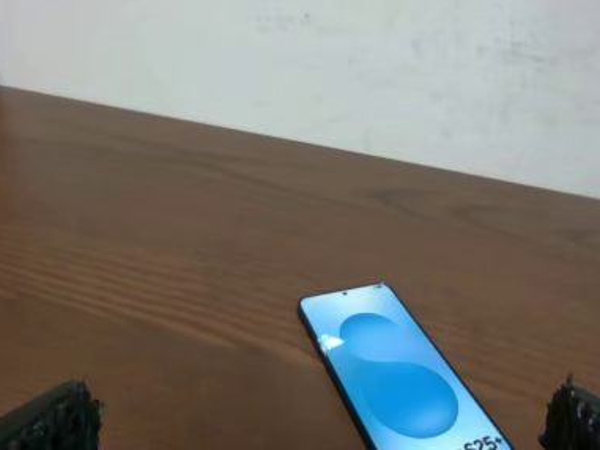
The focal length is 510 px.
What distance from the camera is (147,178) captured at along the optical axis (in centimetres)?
51.2

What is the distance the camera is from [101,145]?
565mm

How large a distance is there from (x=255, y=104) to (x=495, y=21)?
10.96 inches

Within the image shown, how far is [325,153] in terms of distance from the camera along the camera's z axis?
60.6cm

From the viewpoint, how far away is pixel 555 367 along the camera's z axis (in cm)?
33.8

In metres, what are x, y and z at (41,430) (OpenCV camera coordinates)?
(-0.039, 0.031, 0.079)

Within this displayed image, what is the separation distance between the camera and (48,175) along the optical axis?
1.638 feet

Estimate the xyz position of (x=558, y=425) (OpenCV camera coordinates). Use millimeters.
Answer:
(47, 36, 89)

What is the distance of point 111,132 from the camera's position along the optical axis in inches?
23.46

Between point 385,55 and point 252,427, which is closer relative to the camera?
point 252,427

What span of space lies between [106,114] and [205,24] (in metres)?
0.169

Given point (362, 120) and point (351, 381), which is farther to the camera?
point (362, 120)

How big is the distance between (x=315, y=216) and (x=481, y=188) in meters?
0.212

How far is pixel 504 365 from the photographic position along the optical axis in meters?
0.335

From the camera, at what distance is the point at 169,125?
2.067 ft

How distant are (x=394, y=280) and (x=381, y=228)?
7.7cm

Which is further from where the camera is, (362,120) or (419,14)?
(362,120)
